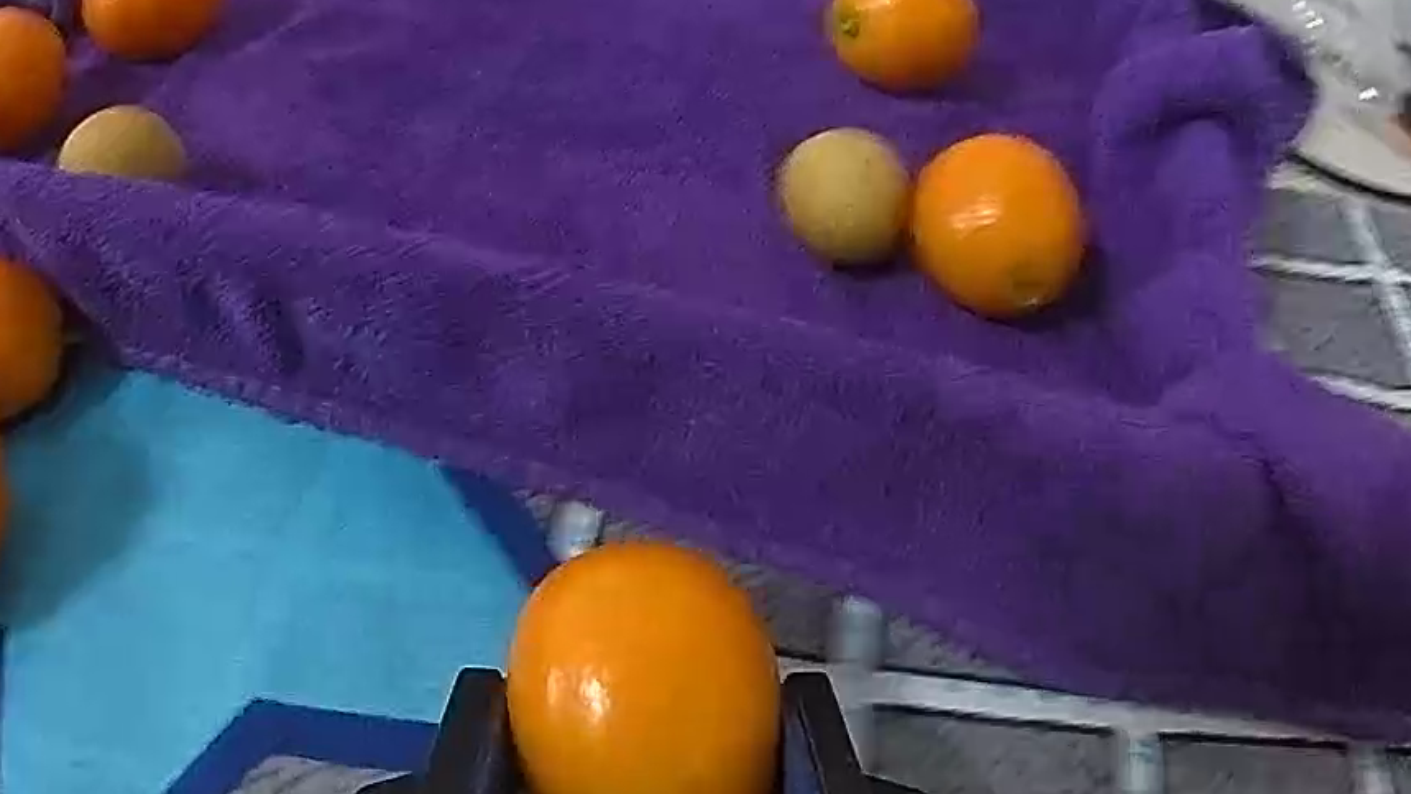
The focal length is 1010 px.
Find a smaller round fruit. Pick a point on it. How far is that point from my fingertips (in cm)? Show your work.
Where the fingertips would meet: pixel (654, 720), depth ≈ 12.9 cm
Smaller round fruit: pixel (846, 188), depth ≈ 17.1 cm
Forward = object depth - fingertip depth = 17.1 - 12.9 = 4.2 cm
Right of the fingertips ≈ 3.4 cm
Down from the fingertips ≈ -8.1 cm
Straight-line distance = √(forward² + right² + down²) = √(4.2² + 3.4² + (-8.1)²) = 9.7 cm
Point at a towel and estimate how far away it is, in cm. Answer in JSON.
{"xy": [500, 92], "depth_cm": 22.0}
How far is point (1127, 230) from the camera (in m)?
0.173
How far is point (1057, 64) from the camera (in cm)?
23.6
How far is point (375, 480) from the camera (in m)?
0.155
